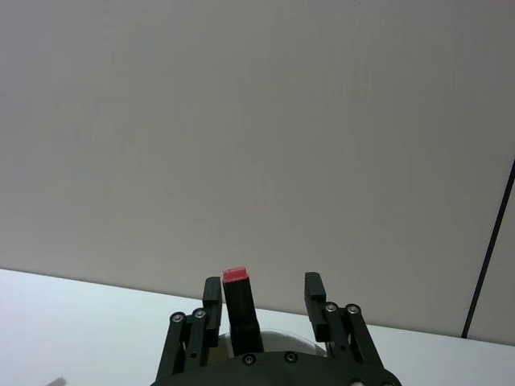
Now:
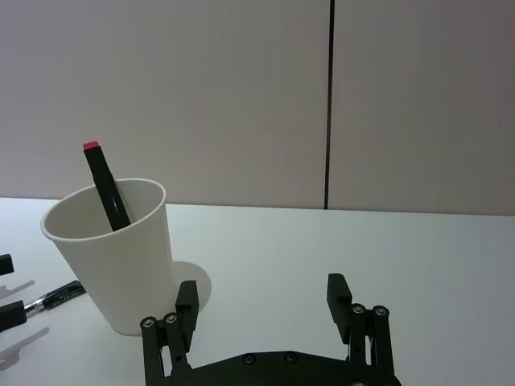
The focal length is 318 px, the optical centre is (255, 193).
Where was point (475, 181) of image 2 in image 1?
out of view
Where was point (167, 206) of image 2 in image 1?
hidden
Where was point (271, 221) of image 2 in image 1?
[399, 355]
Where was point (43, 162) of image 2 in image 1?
[90, 236]
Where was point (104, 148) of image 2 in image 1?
[174, 229]
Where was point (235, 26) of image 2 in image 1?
[397, 101]
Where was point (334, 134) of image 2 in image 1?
[507, 250]
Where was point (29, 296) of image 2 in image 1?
out of view
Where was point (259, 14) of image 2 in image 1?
[436, 89]
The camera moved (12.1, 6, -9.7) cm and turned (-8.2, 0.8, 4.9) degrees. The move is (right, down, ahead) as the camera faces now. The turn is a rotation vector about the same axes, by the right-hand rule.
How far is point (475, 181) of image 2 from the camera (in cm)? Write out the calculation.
Match in image 1: out of view, so can't triangulate
Estimated depth ≈ 36.7 cm
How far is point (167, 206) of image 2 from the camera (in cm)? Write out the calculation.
Match in image 1: hidden, so can't triangulate
Estimated depth ≈ 45.5 cm
